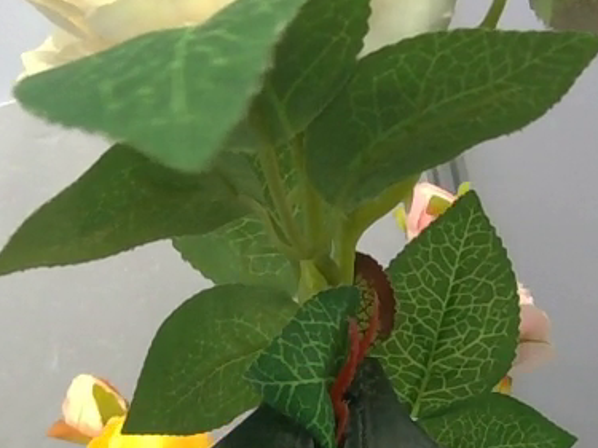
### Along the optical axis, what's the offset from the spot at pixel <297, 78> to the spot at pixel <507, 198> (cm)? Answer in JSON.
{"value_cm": 59.0}

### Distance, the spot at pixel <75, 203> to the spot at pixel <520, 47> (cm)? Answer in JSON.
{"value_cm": 7.4}

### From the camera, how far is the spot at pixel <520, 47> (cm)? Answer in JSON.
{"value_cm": 10.7}

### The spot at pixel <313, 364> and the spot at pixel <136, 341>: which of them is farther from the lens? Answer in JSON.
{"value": "spot at pixel <136, 341>"}

